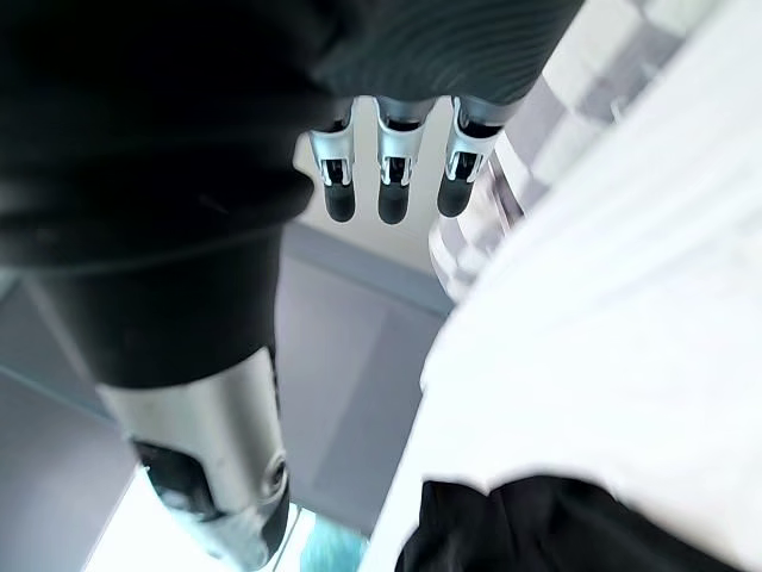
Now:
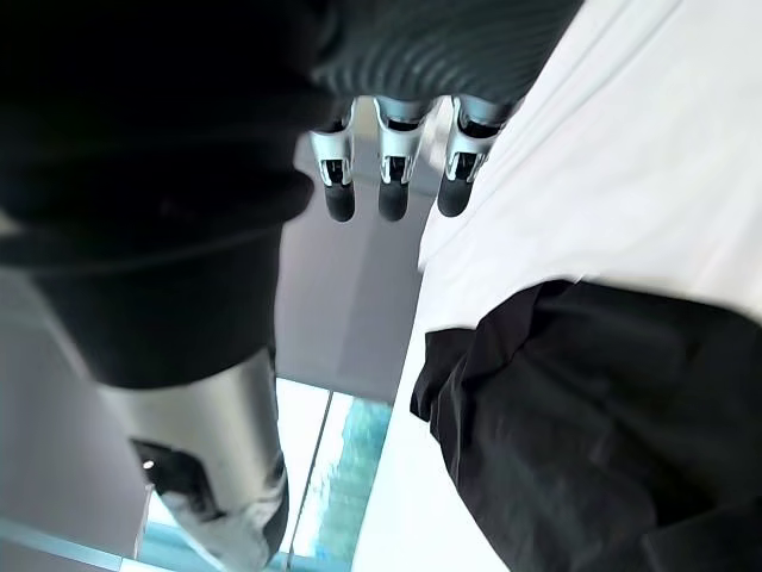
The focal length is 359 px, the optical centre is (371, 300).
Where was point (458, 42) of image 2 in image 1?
on the gripper
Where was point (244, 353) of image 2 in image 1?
on the gripper
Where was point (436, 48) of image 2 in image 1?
on the gripper
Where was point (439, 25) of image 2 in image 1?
on the gripper
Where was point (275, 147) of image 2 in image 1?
on the gripper
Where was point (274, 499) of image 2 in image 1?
on the gripper
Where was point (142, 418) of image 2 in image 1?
on the gripper
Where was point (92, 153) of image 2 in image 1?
on the gripper
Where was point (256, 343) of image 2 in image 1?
on the gripper
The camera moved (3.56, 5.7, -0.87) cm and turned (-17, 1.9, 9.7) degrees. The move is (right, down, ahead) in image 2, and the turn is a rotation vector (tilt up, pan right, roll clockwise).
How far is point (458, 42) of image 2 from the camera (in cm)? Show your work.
Match in image 1: it moves with the camera, so can't triangulate
Estimated depth ≈ 6.1 cm
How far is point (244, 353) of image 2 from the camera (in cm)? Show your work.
Match in image 1: it moves with the camera, so can't triangulate
Estimated depth ≈ 6.4 cm
